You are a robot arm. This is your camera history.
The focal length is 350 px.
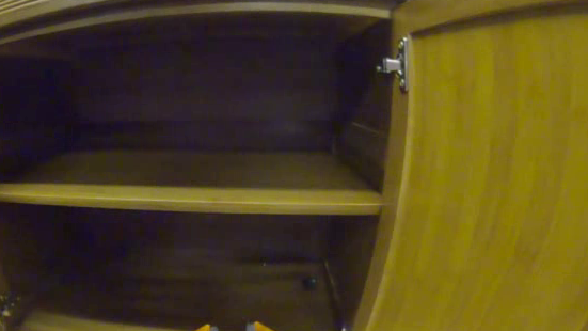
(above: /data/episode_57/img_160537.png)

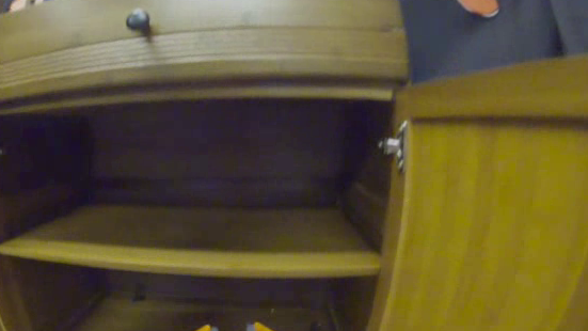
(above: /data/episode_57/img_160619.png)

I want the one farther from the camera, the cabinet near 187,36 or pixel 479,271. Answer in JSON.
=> {"value": "cabinet near 187,36"}
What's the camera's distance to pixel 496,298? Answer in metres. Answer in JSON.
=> {"value_m": 0.179}
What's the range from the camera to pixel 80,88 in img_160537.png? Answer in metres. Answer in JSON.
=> {"value_m": 0.514}
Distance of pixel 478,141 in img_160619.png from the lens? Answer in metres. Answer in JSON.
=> {"value_m": 0.214}
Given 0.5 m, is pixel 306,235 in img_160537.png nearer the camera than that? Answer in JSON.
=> {"value": false}
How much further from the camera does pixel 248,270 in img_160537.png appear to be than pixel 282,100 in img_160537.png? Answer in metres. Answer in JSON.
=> {"value_m": 0.108}
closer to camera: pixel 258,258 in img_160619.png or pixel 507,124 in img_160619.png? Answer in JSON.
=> {"value": "pixel 507,124 in img_160619.png"}
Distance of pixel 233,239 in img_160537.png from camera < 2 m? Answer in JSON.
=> {"value": true}
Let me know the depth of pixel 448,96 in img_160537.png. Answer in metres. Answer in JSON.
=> {"value_m": 0.228}
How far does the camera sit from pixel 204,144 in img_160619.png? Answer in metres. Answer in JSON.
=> {"value_m": 0.592}
